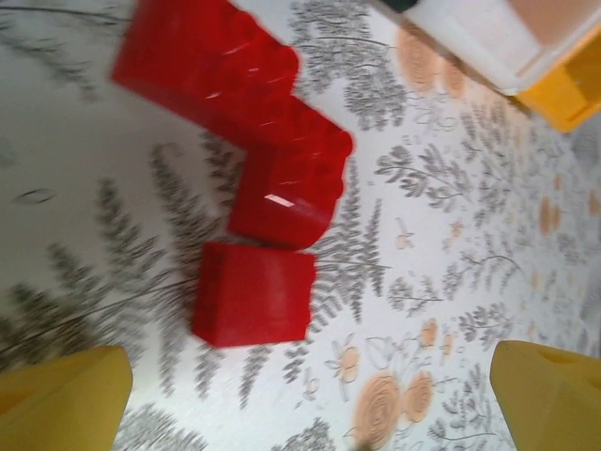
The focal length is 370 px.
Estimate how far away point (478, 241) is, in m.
0.264
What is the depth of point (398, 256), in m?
0.197
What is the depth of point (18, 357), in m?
0.089
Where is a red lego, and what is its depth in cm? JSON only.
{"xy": [254, 295], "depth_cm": 11.6}
